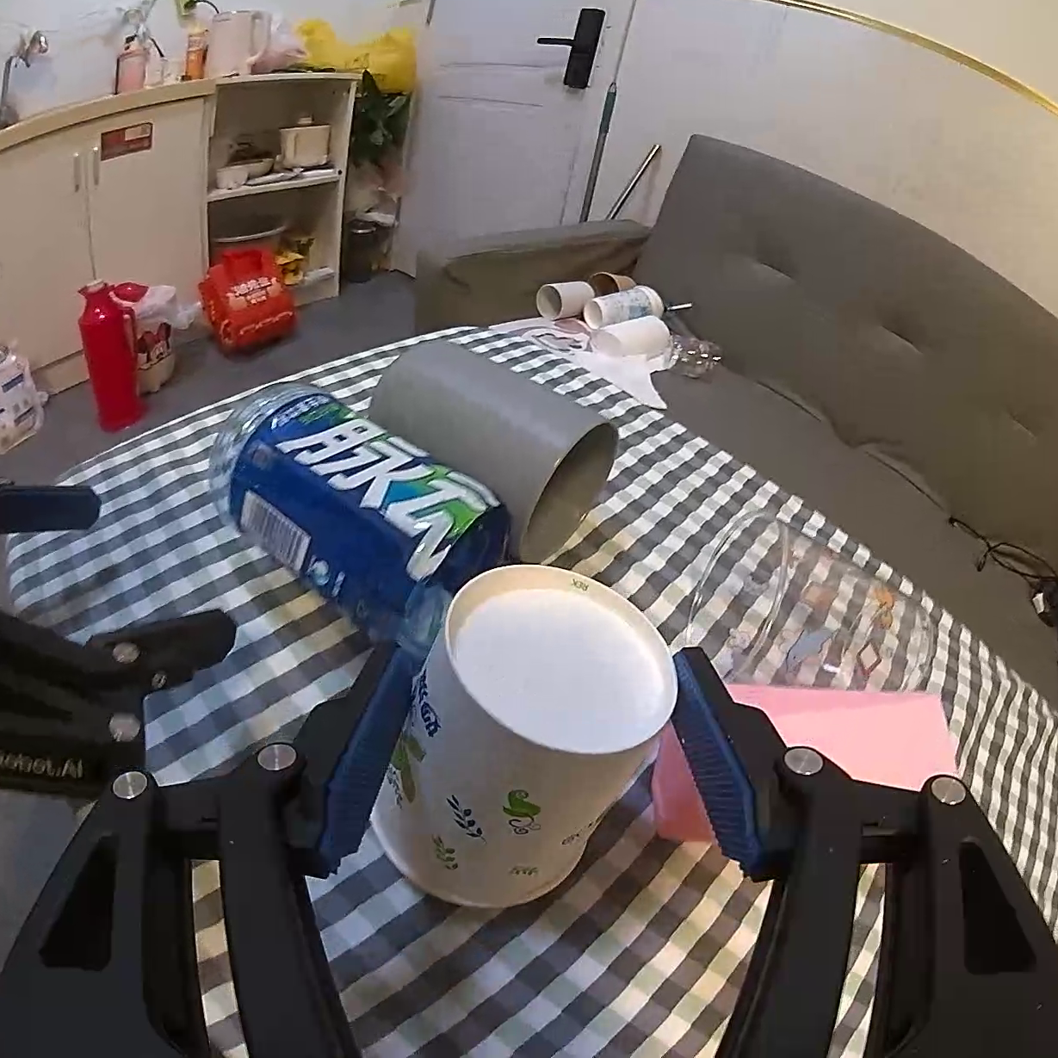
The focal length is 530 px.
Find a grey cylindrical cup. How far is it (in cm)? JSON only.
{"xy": [538, 449], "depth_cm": 19.7}
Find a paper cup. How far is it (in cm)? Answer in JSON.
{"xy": [542, 694], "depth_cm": 9.4}
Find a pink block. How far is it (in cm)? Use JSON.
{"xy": [882, 737], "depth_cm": 13.3}
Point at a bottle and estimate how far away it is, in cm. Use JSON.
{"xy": [385, 531], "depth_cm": 15.4}
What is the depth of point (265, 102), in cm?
113.7
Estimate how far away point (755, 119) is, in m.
0.852
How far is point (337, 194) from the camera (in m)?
1.418
